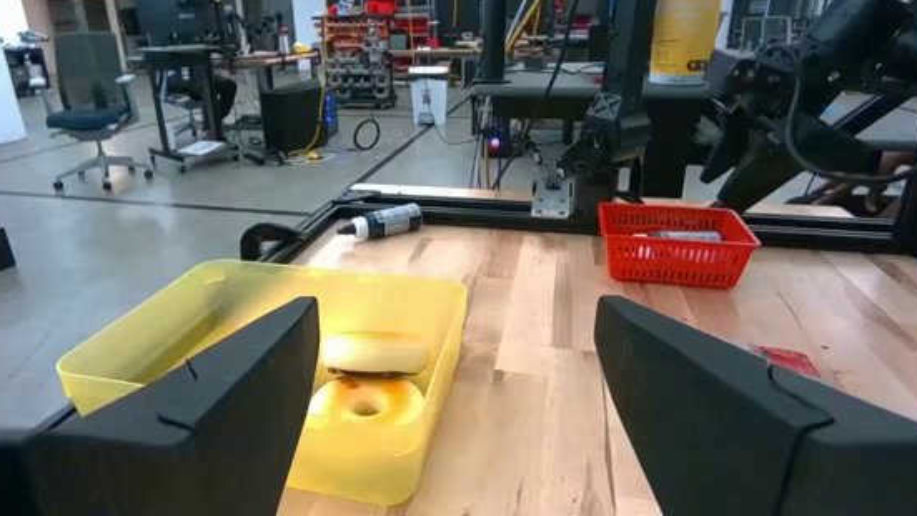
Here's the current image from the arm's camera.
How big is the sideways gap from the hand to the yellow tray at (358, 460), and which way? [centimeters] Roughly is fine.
4 centimeters to the left
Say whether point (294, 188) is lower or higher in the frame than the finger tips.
higher
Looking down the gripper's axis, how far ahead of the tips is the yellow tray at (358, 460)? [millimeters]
149 millimeters
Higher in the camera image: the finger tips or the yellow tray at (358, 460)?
the finger tips
